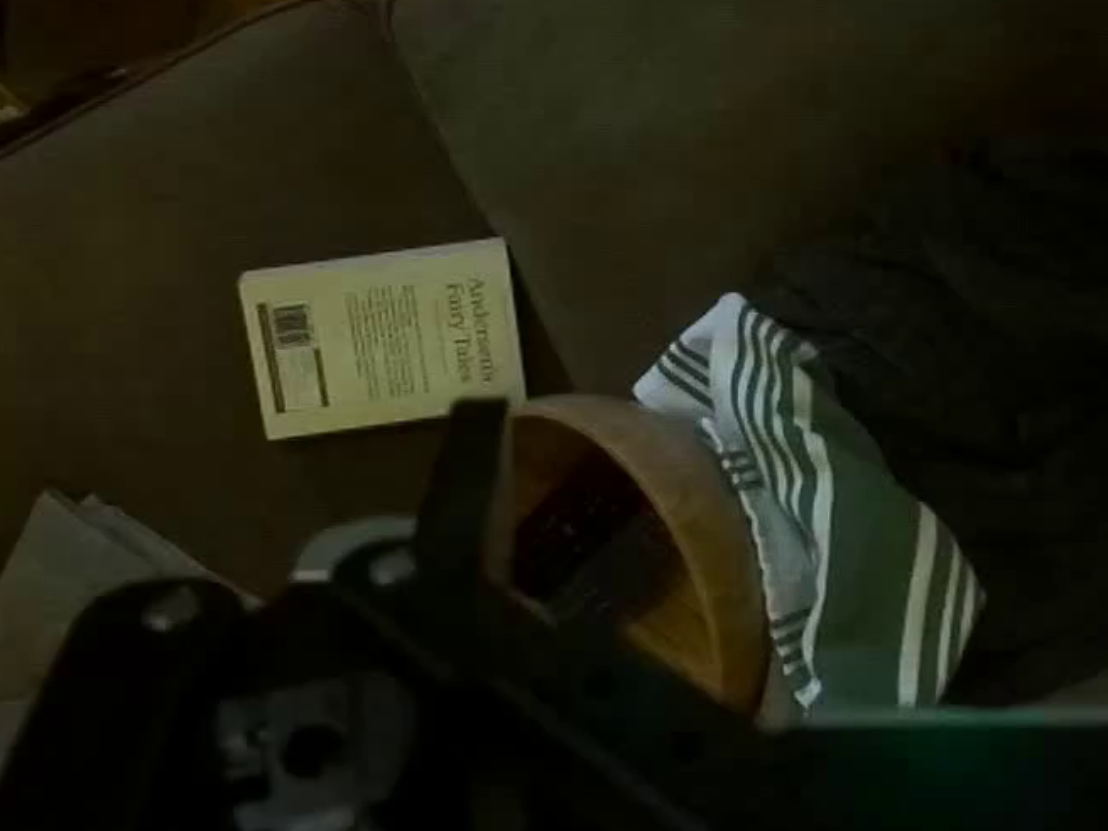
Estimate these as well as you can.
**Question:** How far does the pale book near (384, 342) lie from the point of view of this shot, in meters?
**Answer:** Estimated at 0.929 m.

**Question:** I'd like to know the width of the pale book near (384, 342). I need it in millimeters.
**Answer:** Something like 130 mm.

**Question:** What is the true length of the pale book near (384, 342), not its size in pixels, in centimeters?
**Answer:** I'd say 20.4 cm.

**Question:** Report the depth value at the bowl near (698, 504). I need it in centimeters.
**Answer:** Estimated at 76.2 cm.

